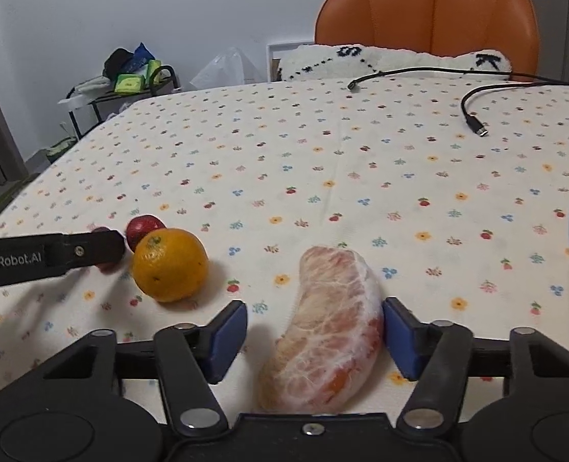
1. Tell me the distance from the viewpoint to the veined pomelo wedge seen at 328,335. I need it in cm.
It's 12.3 centimeters away.
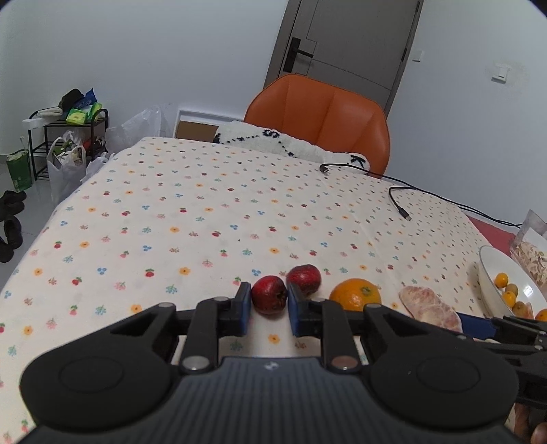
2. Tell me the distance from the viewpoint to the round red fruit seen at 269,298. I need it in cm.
It's 15.4 centimeters away.
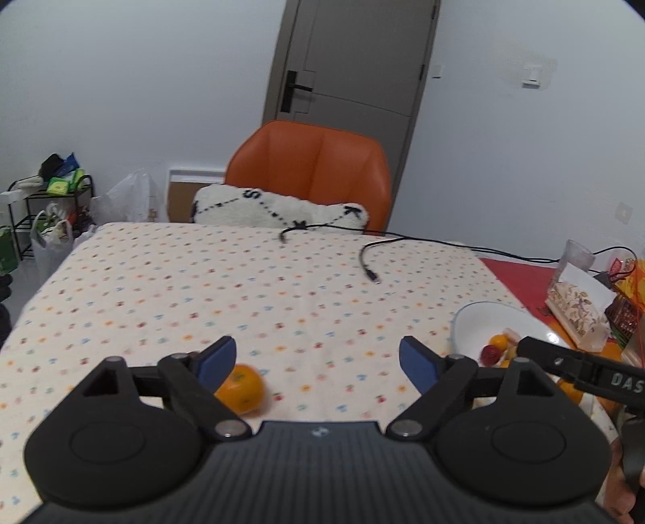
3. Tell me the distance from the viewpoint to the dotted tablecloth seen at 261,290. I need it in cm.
It's 34.6 centimeters away.
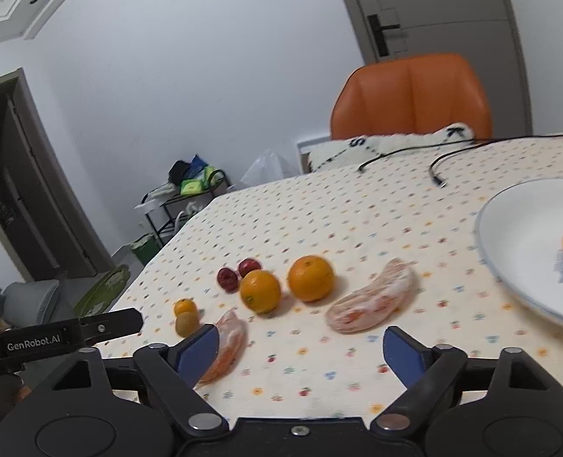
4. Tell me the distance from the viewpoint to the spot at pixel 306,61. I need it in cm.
It's 155.9 centimeters away.
